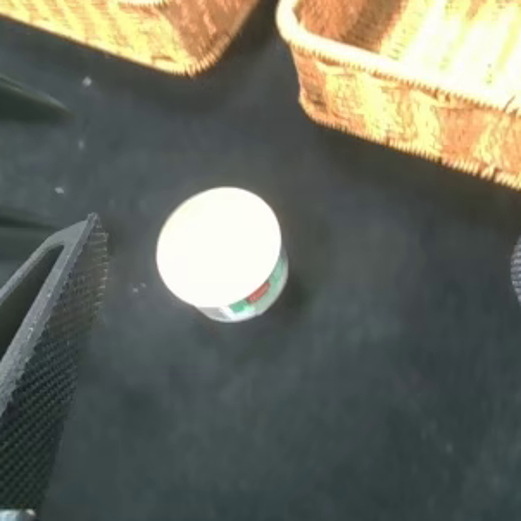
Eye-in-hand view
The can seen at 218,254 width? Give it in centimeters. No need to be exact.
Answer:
Close to 7 centimeters.
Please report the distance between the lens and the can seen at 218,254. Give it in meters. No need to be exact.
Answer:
It's 0.29 meters away.
